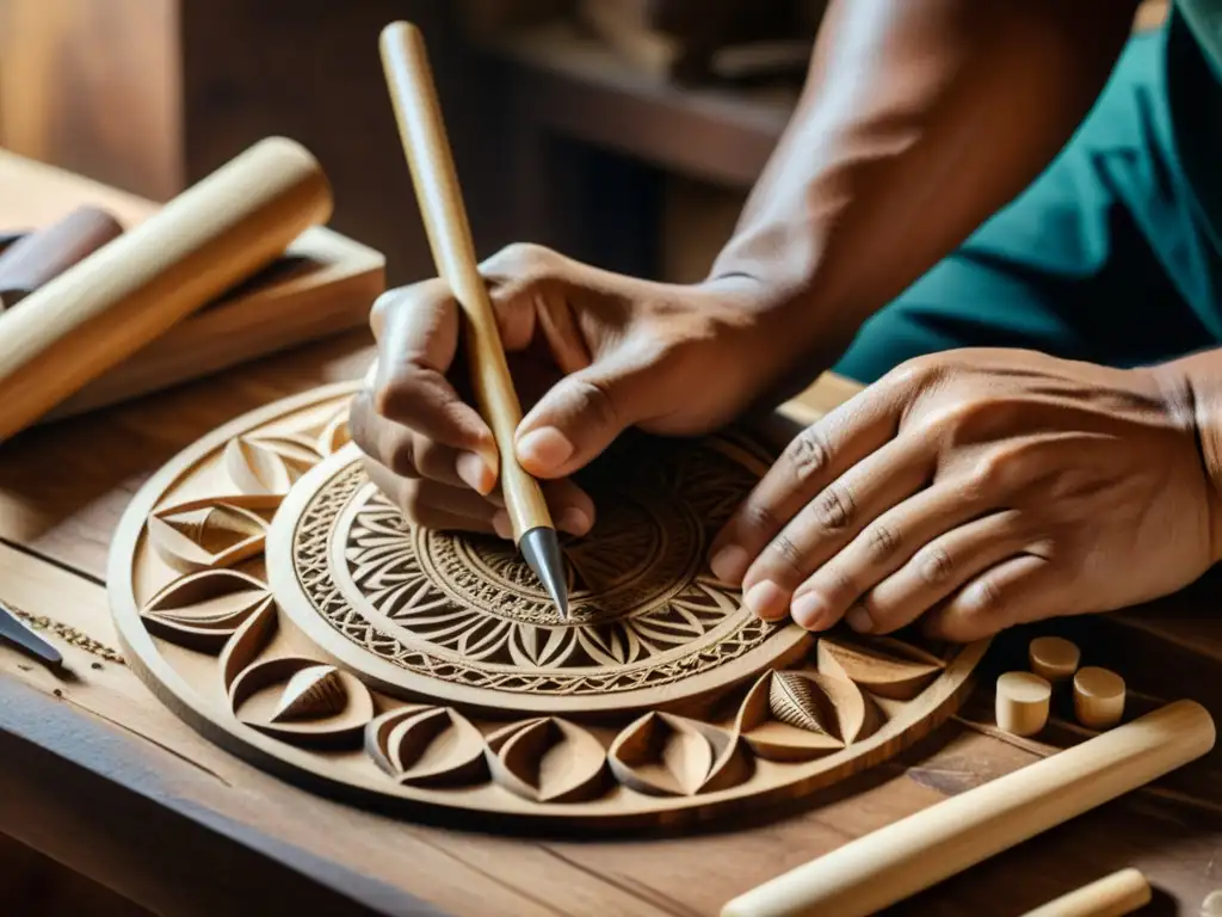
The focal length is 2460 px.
As for the spot at (282, 209) and the carved concentric ring at (488, 648), the farther away is the spot at (282, 209).
In camera coordinates, the wooden carving tool at (468, 291) has a depth of 80.0 cm.
In this image, the depth of the spot at (82, 580) is roughly 77.6 cm.
The distance from the camera to the spot at (1049, 592) is 73.6 cm.
From the carved concentric ring at (488, 648) to the wooden carving tool at (468, 291) it is 13.2 cm.
Taking depth into account, the spot at (82, 580) and the spot at (282, 209) are 19.3 cm apart.
The depth of the spot at (714, 320) is 81.3 cm.
